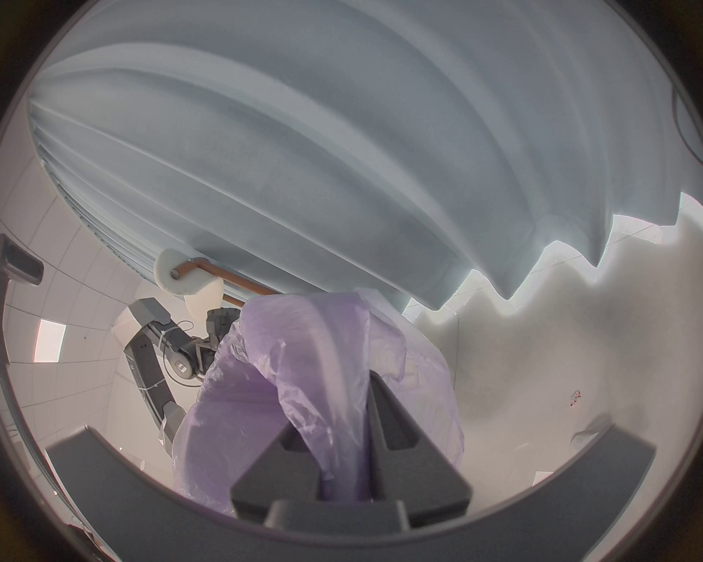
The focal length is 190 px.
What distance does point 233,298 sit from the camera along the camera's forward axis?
0.755 metres

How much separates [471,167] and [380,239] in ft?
0.726

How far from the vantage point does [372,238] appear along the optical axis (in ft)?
1.281

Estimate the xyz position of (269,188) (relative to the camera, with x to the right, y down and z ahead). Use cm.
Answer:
(-14.7, -16.6, 30.1)

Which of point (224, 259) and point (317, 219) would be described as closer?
point (317, 219)

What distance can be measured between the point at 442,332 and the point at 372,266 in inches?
10.85

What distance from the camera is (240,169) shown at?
272 millimetres

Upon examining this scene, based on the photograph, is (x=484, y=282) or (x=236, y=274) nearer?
(x=484, y=282)

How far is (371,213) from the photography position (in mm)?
362

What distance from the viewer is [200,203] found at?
0.372 m

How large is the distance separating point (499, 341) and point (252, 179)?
0.598 meters

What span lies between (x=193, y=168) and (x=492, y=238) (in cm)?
54.7

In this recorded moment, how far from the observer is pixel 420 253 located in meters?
0.429

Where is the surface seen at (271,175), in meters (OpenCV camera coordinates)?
(-0.141, -0.187, 0.291)

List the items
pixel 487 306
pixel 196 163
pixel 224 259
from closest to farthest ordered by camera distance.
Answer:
pixel 196 163, pixel 487 306, pixel 224 259

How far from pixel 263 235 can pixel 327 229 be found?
0.650ft

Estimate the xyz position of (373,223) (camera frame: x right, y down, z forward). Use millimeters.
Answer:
(44, -119, 374)

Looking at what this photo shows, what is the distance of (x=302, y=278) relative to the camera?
1.747ft

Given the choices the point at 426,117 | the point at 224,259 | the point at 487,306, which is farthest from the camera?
the point at 224,259

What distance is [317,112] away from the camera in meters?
0.161

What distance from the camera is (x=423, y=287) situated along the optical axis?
1.583 feet

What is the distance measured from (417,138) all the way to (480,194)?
13.0cm

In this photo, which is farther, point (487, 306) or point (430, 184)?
point (487, 306)
